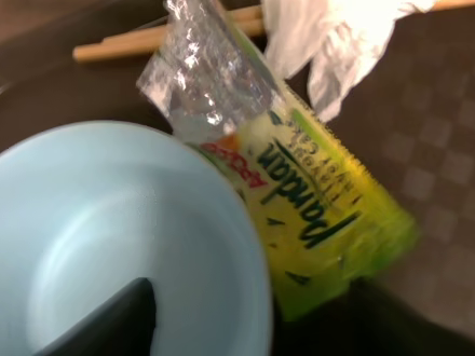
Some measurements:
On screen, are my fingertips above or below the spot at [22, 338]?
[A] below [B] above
B

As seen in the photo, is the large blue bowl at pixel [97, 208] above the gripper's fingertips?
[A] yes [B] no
A

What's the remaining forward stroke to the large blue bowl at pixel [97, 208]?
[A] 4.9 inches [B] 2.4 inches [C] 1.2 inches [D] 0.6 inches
B

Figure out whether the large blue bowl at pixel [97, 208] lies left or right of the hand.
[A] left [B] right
A

